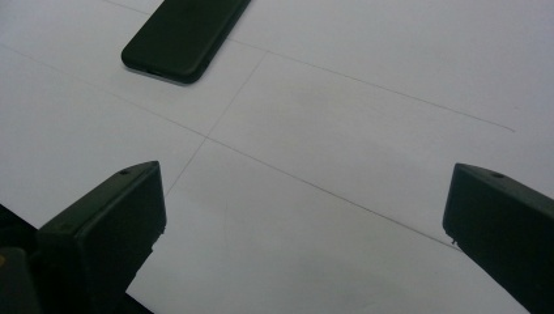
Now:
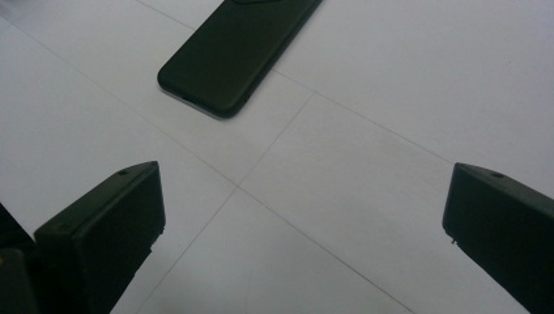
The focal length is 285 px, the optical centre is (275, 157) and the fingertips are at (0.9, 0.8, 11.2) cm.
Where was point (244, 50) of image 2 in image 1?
[200, 24]
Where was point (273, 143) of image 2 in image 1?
[235, 97]
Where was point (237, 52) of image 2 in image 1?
[193, 27]
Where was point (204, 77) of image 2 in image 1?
[165, 51]
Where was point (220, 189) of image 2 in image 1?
[190, 141]
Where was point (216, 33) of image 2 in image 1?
[171, 13]
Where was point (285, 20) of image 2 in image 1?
out of view
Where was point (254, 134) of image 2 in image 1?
[216, 92]
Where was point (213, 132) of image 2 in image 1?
[179, 97]
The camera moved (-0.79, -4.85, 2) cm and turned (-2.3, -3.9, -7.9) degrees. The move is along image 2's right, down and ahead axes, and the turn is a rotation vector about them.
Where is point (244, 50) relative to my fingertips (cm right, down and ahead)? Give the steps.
In image 1: (200, 24)
Lens distortion: small
Without the rotation = (200, 24) rotated by (2.3, 3.9, 7.9) degrees = (239, 4)
Parallax in y = 4 - 50 = -46 px
Pixels from centre = 4 - 157 = -153 px
Depth = (focal length · move down - pixels from centre · move ahead) / parallax = (285 · (-4.85) - (-153) · 2) / (-46) = (-1382.25 - (-306)) / (-46) = -1076.25 / (-46) = 23.4 cm
Right of the camera = (x - centre x) · depth / focal length = (244 - 275) · 23.4 / 285 = -2.5 cm
Down from the camera = (y - centre y) · depth / focal length = (50 - 157) · 23.4 / 285 = -8.8 cm
Offset = (right, down, depth) - fingertips = (-2.5, -8.8, 23.4) - (0.9, 0.8, 11.2) = (-3.4, -9.6, 12.2) cm
Between the fingers? no
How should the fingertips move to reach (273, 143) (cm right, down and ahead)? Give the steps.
In image 1: (235, 97)
Lens distortion: small
Without the rotation = (235, 97) rotated by (2.3, 3.9, 7.9) degrees = (264, 82)
Parallax in y = 82 - 143 = -61 px
Pixels from centre = 82 - 157 = -75 px
Depth = (focal length · move down - pixels from centre · move ahead) / parallax = (285 · (-4.85) - (-75) · 2) / (-61) = (-1382.25 - (-150)) / (-61) = -1232.25 / (-61) = 20.2 cm
Right of the camera = (x - centre x) · depth / focal length = (273 - 275) · 20.2 / 285 = -0.1 cm
Down from the camera = (y - centre y) · depth / focal length = (143 - 157) · 20.2 / 285 = -1.0 cm
Offset = (right, down, depth) - fingertips = (-0.1, -1.0, 20.2) - (0.9, 0.8, 11.2) = (-1.0, -1.8, 9.0) cm
Between the fingers? no
